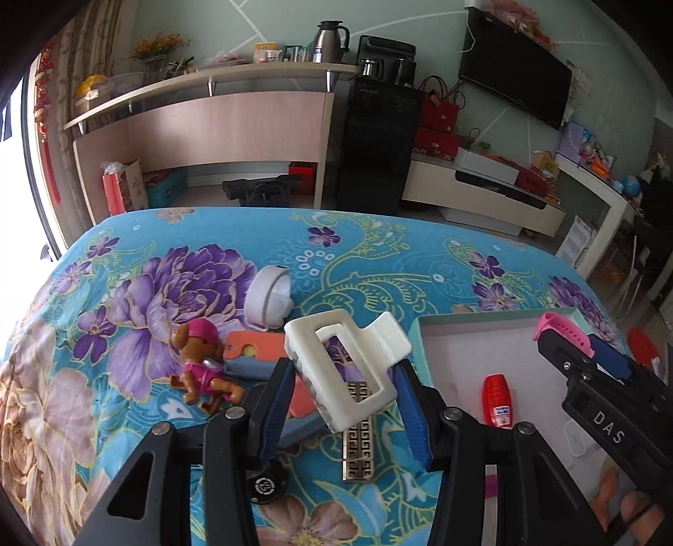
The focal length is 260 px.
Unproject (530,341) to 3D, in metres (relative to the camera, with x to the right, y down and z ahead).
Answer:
(0.232, 0.055, 0.253)

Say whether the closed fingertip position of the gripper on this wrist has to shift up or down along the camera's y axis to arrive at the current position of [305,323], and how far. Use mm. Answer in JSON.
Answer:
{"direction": "up", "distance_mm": 23}

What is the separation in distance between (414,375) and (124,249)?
16.25 inches

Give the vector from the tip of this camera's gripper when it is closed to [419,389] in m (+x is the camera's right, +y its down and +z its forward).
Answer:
(0.030, 0.000, -0.041)

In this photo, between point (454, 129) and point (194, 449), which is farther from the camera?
point (454, 129)

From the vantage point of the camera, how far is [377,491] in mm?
143

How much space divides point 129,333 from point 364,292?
0.259 meters

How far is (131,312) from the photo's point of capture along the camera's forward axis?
0.213 m

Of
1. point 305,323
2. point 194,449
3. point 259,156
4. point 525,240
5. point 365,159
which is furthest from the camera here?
point 525,240

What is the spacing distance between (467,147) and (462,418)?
1.791 meters

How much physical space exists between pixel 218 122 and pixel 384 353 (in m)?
1.467

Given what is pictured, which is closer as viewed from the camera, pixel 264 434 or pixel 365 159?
pixel 264 434

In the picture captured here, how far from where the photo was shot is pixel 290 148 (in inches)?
47.04

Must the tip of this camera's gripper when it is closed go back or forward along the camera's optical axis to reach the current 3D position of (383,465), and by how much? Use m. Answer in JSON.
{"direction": "forward", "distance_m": 0.028}

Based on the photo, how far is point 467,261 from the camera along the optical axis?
1.141 feet

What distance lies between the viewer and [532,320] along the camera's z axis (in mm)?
262

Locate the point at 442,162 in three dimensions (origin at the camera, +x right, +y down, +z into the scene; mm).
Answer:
(553, -734, 1199)

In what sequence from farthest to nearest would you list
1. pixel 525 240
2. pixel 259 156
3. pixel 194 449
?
pixel 525 240, pixel 259 156, pixel 194 449

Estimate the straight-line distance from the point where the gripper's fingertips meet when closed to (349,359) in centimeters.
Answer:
9.7

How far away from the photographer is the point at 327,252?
1.038 ft

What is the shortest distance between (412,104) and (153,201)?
143.7cm

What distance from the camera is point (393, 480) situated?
0.489 feet

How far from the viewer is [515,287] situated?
0.328 metres

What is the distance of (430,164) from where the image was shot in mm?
1126

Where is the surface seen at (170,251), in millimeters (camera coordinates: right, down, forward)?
(-232, -61, 291)

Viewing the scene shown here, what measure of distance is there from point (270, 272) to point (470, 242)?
333mm

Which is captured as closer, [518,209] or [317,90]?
[317,90]
